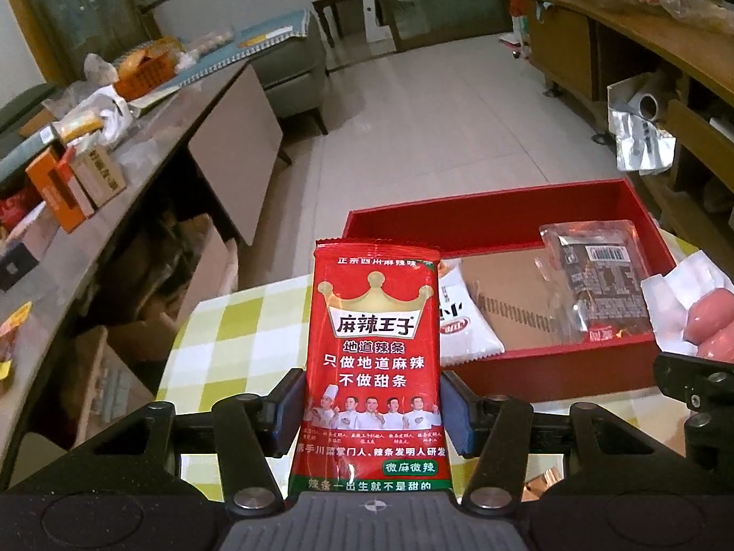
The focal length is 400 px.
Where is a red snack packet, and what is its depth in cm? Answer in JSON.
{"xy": [371, 426], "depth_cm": 13.6}
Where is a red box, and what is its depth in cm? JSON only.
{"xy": [499, 220], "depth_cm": 37.8}
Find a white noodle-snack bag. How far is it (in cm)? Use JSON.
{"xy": [466, 337], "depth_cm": 25.6}
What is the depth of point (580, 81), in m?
0.87
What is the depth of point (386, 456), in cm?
13.0
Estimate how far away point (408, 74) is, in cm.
166.6
